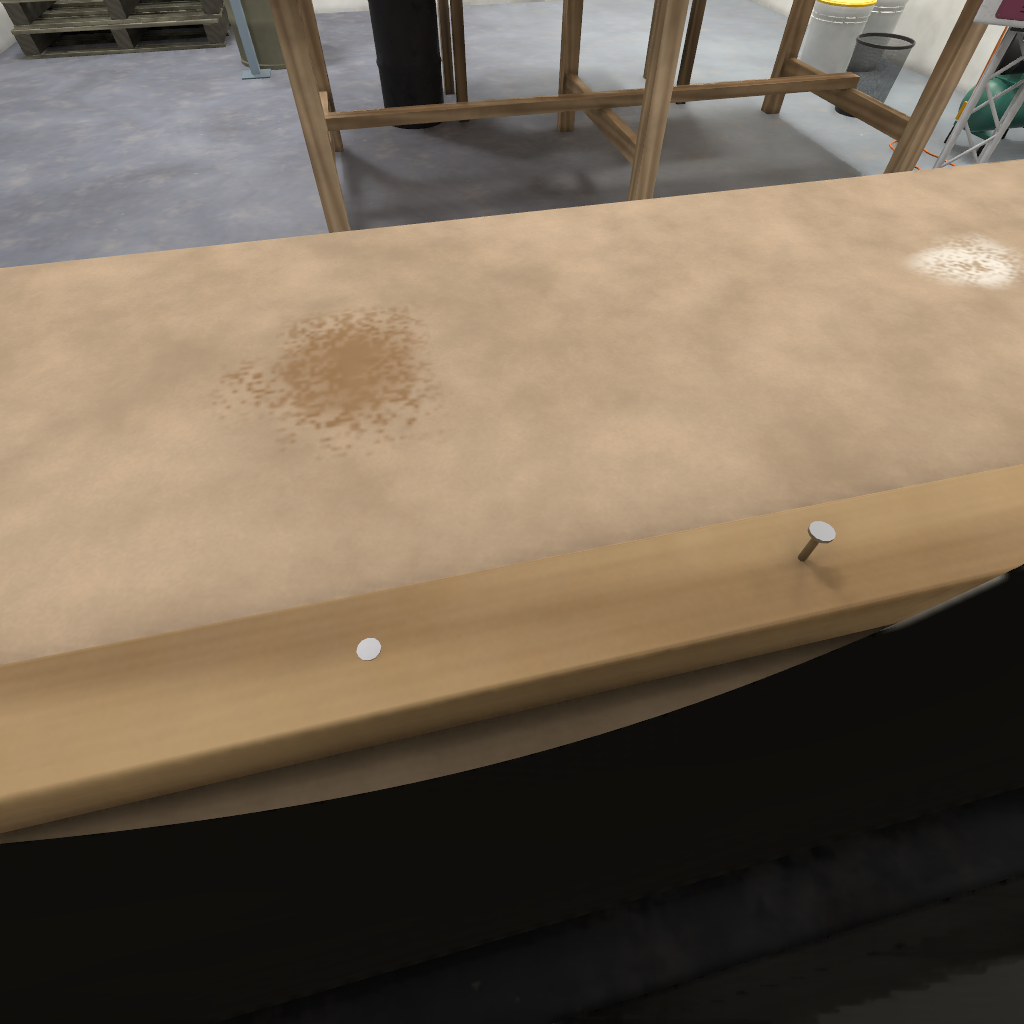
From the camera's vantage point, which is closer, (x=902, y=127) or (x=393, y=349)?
(x=393, y=349)

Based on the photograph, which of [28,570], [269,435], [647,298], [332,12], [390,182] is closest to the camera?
[28,570]

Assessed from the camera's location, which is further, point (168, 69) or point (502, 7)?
point (502, 7)

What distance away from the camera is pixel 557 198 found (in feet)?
7.301

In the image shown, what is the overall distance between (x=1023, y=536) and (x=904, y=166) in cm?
277.2

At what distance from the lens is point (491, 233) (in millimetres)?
369

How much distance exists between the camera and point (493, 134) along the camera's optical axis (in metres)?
2.660

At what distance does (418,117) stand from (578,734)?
2.503 meters

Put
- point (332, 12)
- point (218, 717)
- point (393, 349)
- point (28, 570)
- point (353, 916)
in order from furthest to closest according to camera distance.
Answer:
point (332, 12) > point (393, 349) > point (28, 570) > point (218, 717) > point (353, 916)

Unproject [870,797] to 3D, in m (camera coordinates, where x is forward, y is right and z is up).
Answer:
(0.087, 0.057, -0.045)

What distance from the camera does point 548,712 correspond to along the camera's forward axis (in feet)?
0.570

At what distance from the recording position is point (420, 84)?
8.451 feet

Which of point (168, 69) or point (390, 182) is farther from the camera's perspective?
point (168, 69)

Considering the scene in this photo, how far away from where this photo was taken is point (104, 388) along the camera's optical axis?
27.1 centimetres

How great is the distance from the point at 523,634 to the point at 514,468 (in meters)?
0.093

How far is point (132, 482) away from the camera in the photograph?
0.766ft

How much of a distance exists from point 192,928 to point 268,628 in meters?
0.144

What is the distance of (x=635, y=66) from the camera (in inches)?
131.92

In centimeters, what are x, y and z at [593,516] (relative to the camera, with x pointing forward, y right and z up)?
(22.2, 3.3, -0.2)

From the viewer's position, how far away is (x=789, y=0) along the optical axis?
4092 mm

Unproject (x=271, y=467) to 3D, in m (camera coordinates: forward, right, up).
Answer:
(0.239, -0.104, 0.019)

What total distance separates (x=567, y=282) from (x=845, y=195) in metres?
0.243

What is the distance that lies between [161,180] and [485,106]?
1.415 meters
